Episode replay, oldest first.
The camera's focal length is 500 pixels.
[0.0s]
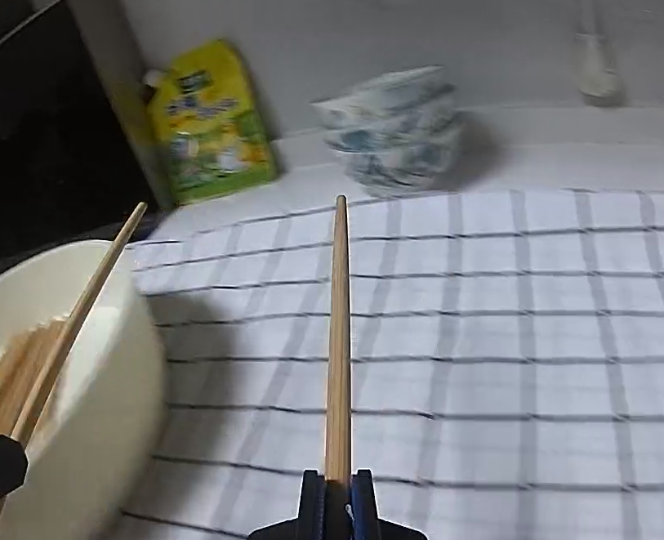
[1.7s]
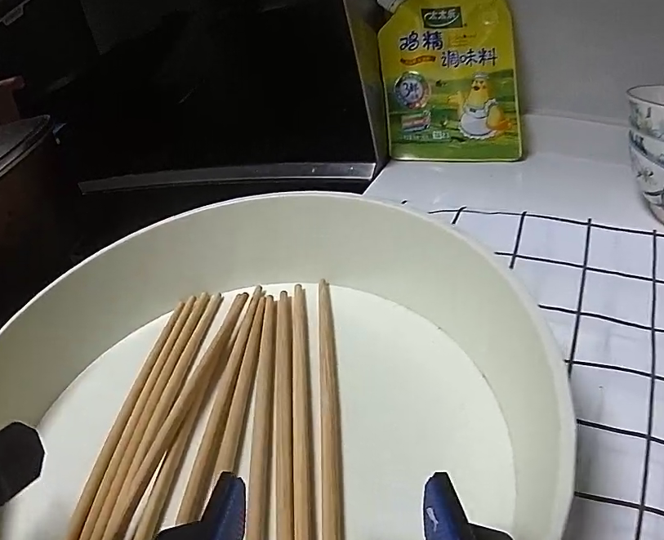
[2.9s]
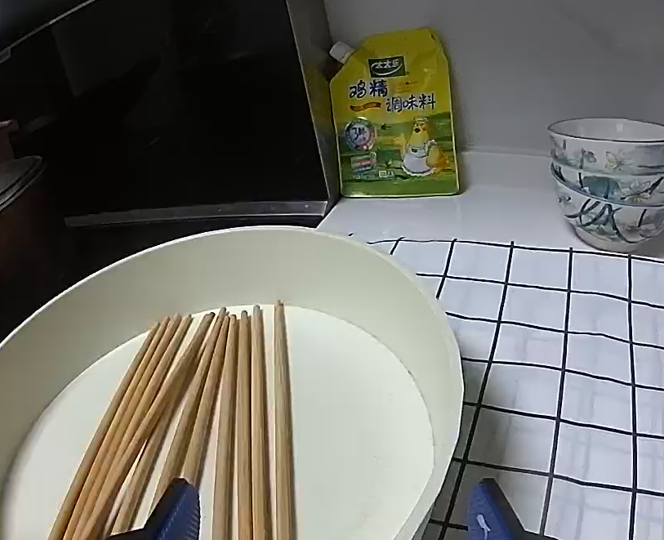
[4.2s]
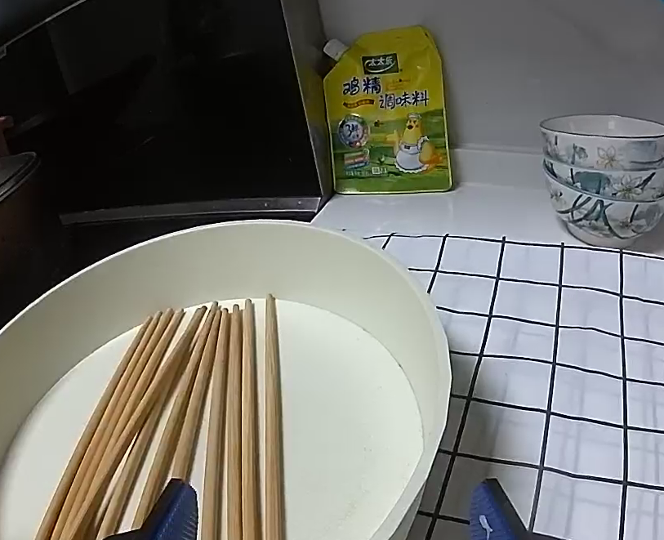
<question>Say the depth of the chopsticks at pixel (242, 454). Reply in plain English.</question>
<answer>From the look of it, the chopsticks at pixel (242, 454) are 9.3 inches from the camera.</answer>
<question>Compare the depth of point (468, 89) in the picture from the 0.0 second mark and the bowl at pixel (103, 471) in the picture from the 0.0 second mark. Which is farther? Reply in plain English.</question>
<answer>Of the pair point (468, 89) in the picture from the 0.0 second mark and the bowl at pixel (103, 471) in the picture from the 0.0 second mark, the one farther out is point (468, 89) in the picture from the 0.0 second mark.</answer>
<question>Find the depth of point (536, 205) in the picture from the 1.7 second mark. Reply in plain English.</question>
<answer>The camera is separated from point (536, 205) in the picture from the 1.7 second mark by 15.0 inches.</answer>
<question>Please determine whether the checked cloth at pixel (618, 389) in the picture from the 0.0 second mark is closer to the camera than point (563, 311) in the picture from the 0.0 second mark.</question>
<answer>Yes</answer>
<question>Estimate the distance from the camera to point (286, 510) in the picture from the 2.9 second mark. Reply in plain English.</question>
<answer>The range from the camera to point (286, 510) in the picture from the 2.9 second mark is 8.3 inches.</answer>
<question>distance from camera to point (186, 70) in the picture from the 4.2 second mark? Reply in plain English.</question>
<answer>The z-distance from the camera to point (186, 70) in the picture from the 4.2 second mark is 19.6 inches.</answer>
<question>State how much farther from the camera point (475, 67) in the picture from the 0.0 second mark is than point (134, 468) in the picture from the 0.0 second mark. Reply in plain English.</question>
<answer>Along the optical axis, point (475, 67) in the picture from the 0.0 second mark lies beyond point (134, 468) in the picture from the 0.0 second mark by 8.9 inches.</answer>
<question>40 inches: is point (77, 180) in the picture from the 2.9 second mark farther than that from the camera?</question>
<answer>No</answer>
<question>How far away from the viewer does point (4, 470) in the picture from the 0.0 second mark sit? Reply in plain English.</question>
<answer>Looking through the camera, point (4, 470) in the picture from the 0.0 second mark is about 5.1 inches away.</answer>
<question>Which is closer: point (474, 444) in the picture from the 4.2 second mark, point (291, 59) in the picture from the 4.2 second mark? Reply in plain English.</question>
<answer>Comparing point (474, 444) in the picture from the 4.2 second mark with point (291, 59) in the picture from the 4.2 second mark, the nearer to the camera is point (474, 444) in the picture from the 4.2 second mark.</answer>
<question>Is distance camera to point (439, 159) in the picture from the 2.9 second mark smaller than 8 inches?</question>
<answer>No</answer>
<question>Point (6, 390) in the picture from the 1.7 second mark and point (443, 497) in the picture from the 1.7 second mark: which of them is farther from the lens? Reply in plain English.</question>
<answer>Out of point (6, 390) in the picture from the 1.7 second mark and point (443, 497) in the picture from the 1.7 second mark, the one further from the camera is point (6, 390) in the picture from the 1.7 second mark.</answer>
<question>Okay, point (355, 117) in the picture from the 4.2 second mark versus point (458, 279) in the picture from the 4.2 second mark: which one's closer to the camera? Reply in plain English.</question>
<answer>Between point (355, 117) in the picture from the 4.2 second mark and point (458, 279) in the picture from the 4.2 second mark, the one closer to the camera is point (458, 279) in the picture from the 4.2 second mark.</answer>
